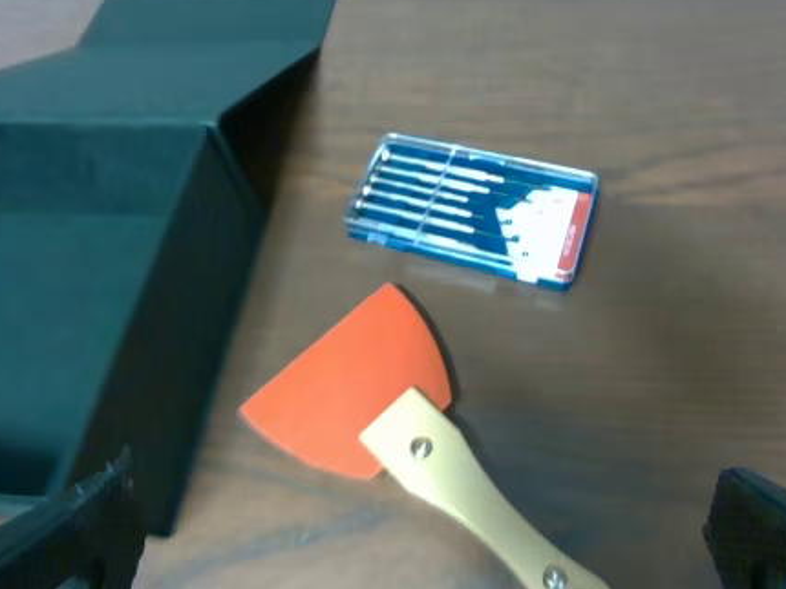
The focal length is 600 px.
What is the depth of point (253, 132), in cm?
39.3
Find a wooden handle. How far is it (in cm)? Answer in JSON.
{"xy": [412, 438], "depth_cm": 26.6}
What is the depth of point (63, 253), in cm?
35.2
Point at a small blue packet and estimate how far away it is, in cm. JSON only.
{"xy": [468, 205], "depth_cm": 33.4}
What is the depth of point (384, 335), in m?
0.30
